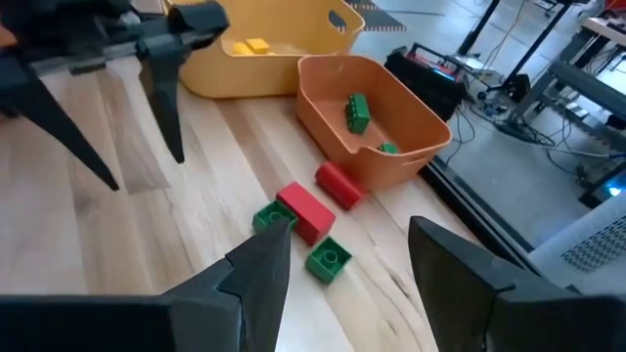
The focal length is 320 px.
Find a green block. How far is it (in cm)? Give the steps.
Pixel: (329, 257)
Endpoints: (315, 274), (340, 245)
Span in pixels = sqrt((340 - 315)^2 + (274 - 245)^2) = 38 px
Real span ≈ 3.7 cm
Distance from the camera = focal length * real span / span in pixels = 320 * 3.7 / 38 = 31.2 cm
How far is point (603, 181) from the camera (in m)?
2.12
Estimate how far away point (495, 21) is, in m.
3.75
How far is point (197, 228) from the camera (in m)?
0.31
